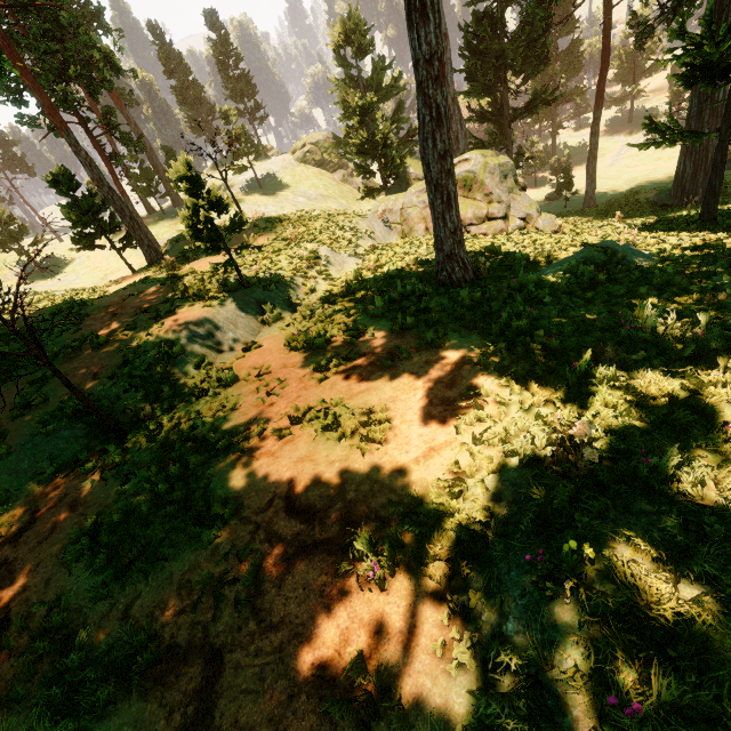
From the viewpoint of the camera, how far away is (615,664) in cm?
225

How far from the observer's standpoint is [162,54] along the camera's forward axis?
4766 cm

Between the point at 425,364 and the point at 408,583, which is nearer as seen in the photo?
the point at 408,583

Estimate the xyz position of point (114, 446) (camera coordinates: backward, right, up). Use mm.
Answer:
(-6812, -4673, -1501)

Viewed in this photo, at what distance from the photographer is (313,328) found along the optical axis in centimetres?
977

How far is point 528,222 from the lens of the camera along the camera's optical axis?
1794 cm

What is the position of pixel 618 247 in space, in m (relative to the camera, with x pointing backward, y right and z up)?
(-9.76, 6.75, 3.16)

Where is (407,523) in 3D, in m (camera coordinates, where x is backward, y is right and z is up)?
(-4.26, 0.49, -1.84)

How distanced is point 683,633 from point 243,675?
3.55 meters

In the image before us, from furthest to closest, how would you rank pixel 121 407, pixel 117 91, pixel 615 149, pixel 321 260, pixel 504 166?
pixel 615 149
pixel 117 91
pixel 504 166
pixel 321 260
pixel 121 407

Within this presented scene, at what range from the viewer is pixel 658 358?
5340 millimetres

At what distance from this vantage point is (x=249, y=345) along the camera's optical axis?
32.0 feet

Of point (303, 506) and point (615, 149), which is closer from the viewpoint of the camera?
point (303, 506)

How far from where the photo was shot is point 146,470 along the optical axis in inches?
245

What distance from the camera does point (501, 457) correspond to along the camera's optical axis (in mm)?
4465

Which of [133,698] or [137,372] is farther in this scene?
[137,372]

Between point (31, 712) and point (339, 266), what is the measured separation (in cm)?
1310

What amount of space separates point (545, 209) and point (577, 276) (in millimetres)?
32731

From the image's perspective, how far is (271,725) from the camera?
10.1 ft

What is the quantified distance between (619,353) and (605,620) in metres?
4.30

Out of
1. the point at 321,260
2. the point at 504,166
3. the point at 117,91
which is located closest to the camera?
the point at 321,260

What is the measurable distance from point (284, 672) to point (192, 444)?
423 cm

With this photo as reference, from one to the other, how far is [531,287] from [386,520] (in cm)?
607
